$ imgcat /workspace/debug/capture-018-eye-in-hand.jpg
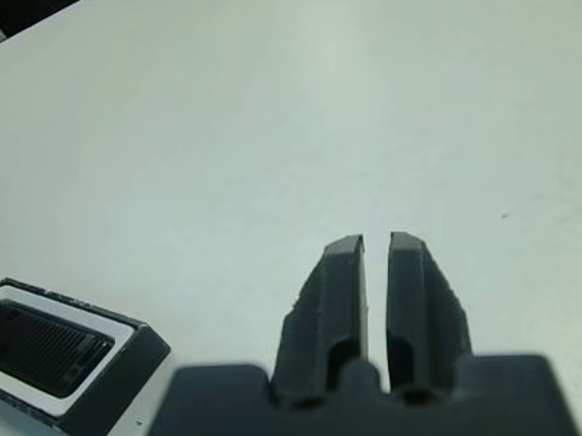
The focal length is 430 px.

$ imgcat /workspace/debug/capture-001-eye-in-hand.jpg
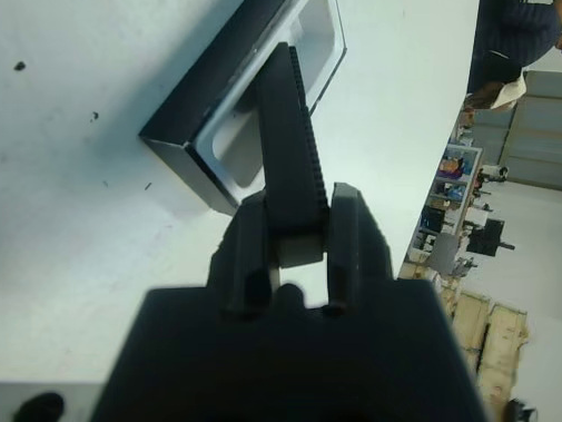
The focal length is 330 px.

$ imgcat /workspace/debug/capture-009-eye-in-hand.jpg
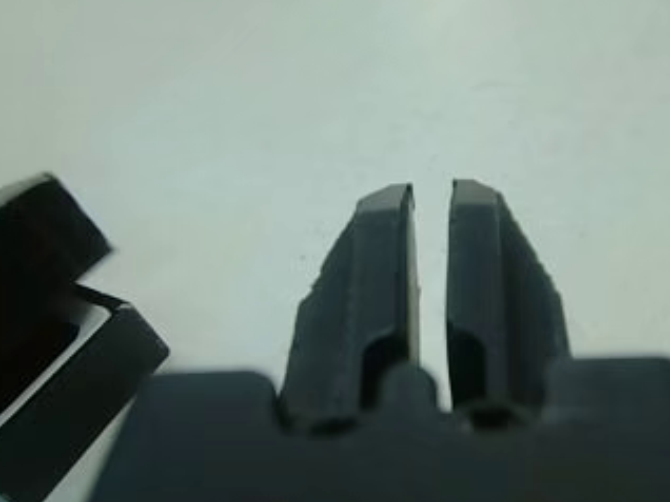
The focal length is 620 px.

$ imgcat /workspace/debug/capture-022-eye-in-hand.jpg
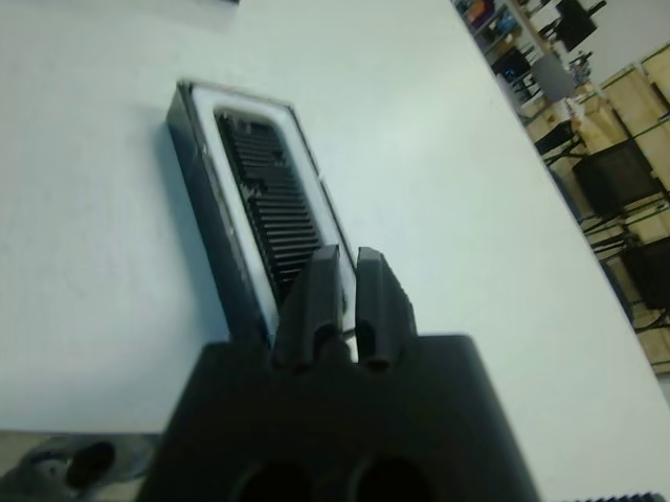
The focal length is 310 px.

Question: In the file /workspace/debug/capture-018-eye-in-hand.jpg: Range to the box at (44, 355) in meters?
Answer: 0.210 meters

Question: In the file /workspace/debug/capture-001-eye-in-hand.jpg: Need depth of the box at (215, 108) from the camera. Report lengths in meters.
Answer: 0.111 meters

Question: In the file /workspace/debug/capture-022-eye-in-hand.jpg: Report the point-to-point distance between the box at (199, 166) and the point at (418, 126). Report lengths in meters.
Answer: 0.235 meters

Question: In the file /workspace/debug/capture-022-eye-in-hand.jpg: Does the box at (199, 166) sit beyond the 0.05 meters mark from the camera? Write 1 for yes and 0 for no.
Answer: 1

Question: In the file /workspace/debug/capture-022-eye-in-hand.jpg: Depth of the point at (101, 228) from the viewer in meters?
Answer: 0.099 meters

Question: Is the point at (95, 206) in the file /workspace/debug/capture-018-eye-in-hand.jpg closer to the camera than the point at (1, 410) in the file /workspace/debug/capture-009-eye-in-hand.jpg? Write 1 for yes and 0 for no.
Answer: 0

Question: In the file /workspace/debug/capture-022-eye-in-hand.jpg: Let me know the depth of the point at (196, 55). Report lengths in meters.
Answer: 0.155 meters

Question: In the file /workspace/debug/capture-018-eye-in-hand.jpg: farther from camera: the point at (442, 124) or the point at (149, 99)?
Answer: the point at (149, 99)

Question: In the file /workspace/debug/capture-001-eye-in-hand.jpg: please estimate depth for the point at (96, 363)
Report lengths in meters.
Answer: 0.125 meters

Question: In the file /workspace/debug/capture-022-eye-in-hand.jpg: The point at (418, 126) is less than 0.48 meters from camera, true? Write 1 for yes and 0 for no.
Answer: 1

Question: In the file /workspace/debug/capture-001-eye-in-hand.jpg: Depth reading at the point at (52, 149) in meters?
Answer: 0.095 meters

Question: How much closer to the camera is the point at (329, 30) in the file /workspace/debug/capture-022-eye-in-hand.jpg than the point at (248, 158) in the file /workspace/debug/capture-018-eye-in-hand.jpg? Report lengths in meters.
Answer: 0.079 meters

